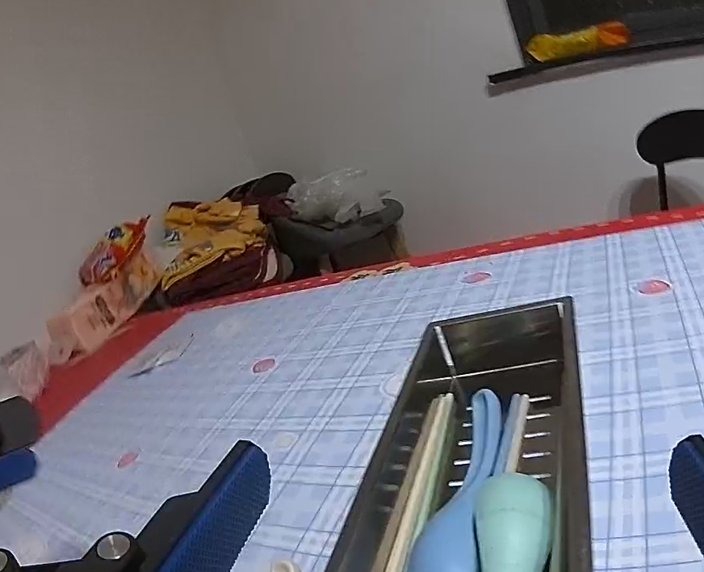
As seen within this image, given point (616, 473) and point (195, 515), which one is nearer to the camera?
point (195, 515)

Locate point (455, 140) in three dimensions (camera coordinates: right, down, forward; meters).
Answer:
(0.259, -0.381, 1.235)

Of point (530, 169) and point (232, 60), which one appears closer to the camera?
point (530, 169)

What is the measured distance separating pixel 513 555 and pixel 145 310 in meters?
0.963

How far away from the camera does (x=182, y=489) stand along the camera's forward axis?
0.324 meters

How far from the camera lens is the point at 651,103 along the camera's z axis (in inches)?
38.50

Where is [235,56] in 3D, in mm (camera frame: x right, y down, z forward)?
(-391, -696, 1403)

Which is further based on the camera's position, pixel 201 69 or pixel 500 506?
pixel 201 69

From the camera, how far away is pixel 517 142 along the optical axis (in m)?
1.169

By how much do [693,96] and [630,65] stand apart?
0.173 metres

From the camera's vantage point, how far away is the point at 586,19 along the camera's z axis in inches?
41.31

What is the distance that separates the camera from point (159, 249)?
3.422 feet

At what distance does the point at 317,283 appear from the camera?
0.663 m

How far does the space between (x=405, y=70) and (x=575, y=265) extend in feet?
3.177

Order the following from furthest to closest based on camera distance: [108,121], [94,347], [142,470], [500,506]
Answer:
[108,121] > [94,347] > [142,470] > [500,506]

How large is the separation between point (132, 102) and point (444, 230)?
2.994 feet

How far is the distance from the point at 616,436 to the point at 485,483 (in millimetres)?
76

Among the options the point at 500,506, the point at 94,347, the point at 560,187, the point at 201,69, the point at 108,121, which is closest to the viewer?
the point at 500,506

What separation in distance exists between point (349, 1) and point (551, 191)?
0.753 m

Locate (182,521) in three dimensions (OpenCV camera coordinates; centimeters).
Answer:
(-3.3, 4.1, 8.0)

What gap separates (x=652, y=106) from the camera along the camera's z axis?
97.9 cm

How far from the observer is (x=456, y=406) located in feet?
0.979

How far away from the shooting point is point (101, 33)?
3.352 ft
